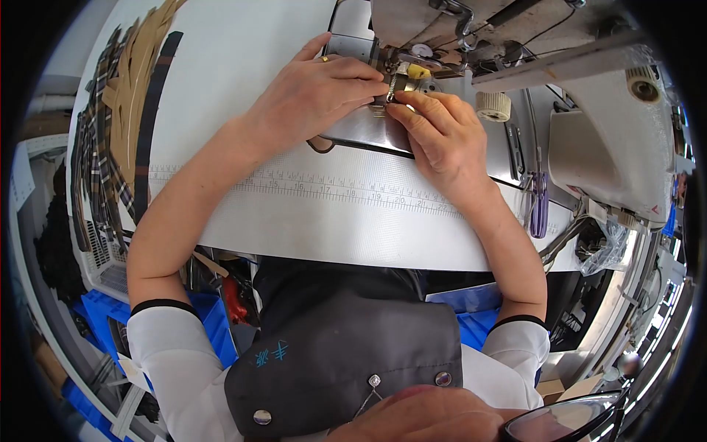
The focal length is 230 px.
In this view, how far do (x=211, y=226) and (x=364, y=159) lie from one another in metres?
0.176

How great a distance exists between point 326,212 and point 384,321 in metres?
0.118

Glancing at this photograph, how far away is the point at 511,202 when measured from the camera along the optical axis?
25.2 centimetres

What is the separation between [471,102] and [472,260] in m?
0.194

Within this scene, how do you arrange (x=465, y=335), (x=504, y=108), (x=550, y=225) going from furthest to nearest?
(x=465, y=335) → (x=550, y=225) → (x=504, y=108)

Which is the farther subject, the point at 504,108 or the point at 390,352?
the point at 390,352

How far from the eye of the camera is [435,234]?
24.6 cm

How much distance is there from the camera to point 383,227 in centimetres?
23.6

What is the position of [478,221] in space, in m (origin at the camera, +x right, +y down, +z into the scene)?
(0.127, -0.004, 0.212)

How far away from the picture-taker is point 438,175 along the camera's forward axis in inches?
7.33

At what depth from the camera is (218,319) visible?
47.9cm

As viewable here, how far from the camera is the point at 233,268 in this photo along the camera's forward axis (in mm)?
841

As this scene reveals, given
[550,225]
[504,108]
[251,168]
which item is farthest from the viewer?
[550,225]

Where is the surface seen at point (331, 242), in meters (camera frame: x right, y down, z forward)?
(-0.026, 0.017, 0.232)

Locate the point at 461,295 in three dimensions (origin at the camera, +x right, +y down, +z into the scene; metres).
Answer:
(0.327, 0.216, 0.627)

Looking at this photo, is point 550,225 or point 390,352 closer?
point 390,352

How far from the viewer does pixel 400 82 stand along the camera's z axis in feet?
0.623

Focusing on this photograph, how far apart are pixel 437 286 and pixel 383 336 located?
3.703 feet

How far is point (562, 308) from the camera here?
4.260 ft

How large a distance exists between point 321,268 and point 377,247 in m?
0.159

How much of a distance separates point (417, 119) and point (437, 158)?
0.124 ft

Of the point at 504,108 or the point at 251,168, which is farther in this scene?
the point at 251,168

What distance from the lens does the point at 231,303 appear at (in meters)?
0.823
